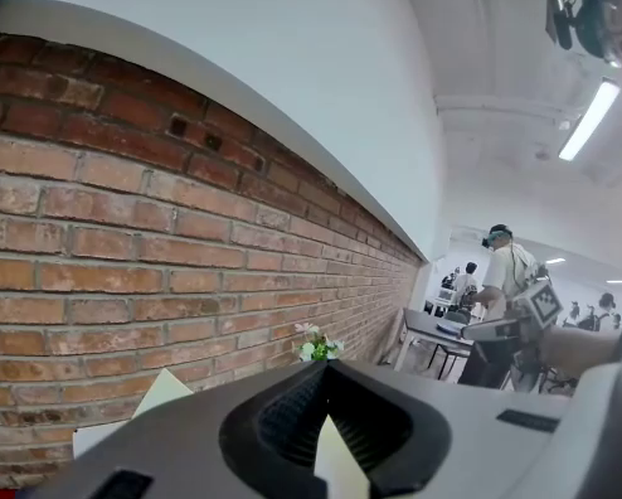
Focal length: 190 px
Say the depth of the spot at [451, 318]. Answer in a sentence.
Measured from the camera, the spot at [451, 318] is 2065 millimetres away.
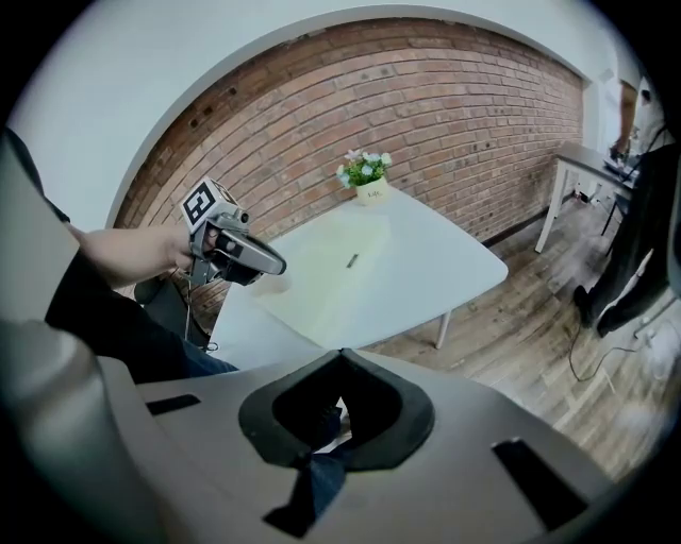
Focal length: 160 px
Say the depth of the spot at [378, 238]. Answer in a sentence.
Measured from the camera, the spot at [378, 238] is 417 millimetres away.
